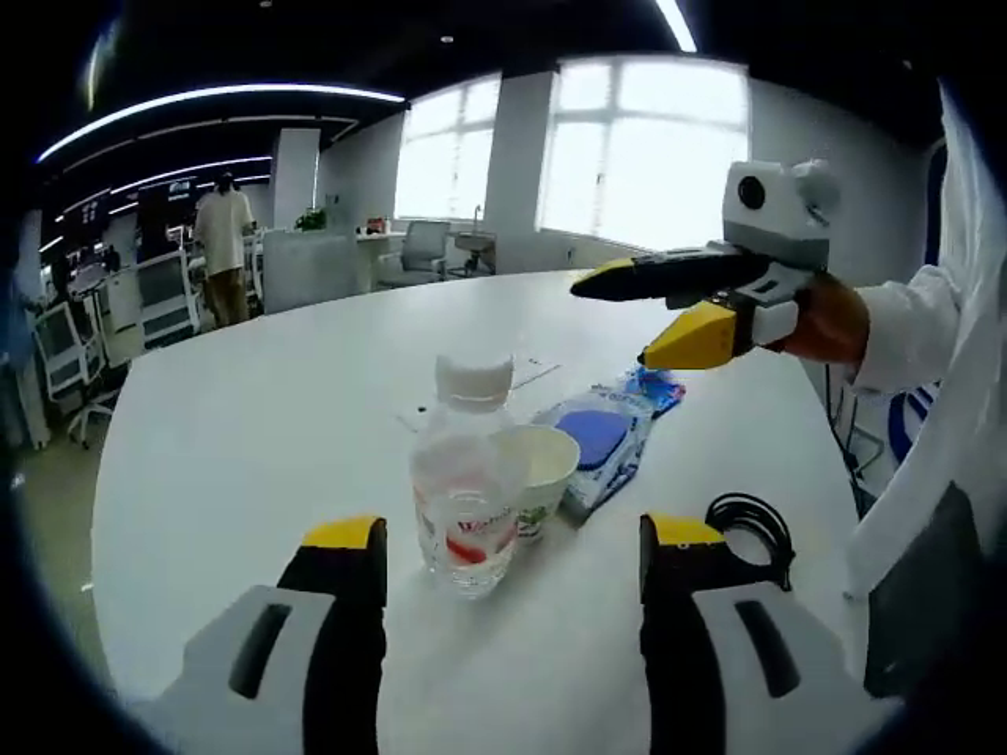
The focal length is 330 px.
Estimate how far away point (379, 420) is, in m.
0.37
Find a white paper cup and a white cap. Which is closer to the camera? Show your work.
White paper cup: at (551, 452), depth ≈ 23.7 cm
White cap: at (474, 384), depth ≈ 12.7 cm
Compare the depths: 12.7 < 23.7
Closer to the camera: white cap
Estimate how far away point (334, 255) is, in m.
1.26
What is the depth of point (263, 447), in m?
0.28
